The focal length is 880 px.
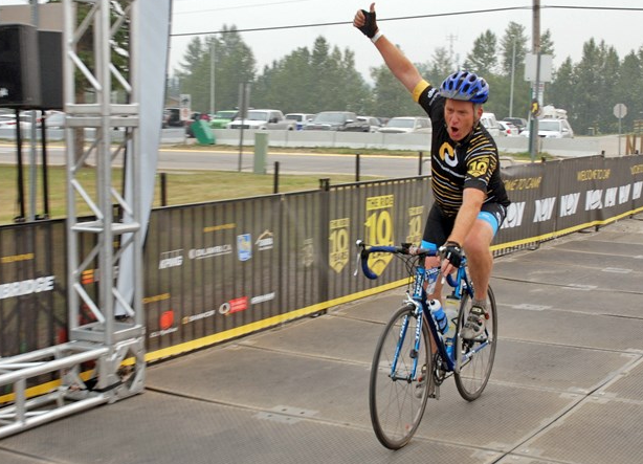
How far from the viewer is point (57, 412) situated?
5749 millimetres

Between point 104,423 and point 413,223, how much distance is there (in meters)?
5.94

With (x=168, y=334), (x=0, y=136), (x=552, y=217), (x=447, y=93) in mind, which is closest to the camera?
(x=447, y=93)

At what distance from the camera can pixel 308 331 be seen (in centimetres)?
844

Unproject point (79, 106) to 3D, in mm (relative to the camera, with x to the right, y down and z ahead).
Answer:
(-1679, -870, 6076)

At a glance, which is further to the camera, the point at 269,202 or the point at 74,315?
the point at 269,202

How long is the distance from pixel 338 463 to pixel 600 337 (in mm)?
4160

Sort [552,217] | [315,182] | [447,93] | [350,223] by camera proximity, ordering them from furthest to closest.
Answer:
[315,182] > [552,217] > [350,223] > [447,93]

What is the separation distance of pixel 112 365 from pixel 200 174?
18.9 meters

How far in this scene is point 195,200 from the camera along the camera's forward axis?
58.1 feet

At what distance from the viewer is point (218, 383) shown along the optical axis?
6672 mm

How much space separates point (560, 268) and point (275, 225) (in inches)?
219

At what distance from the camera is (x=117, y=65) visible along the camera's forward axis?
1626cm

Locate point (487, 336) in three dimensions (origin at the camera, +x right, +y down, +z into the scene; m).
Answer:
(1.21, 0.76, 6.38)

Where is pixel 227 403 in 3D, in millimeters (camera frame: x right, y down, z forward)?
(-664, 1216, 6191)

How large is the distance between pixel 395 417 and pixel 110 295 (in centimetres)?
220

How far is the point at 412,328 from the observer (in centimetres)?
526

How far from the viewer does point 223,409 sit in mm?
6073

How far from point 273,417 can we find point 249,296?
7.59 ft

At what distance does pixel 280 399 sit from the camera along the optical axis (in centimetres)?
630

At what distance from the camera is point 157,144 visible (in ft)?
22.1

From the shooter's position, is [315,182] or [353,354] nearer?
[353,354]

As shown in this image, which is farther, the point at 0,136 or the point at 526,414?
the point at 0,136
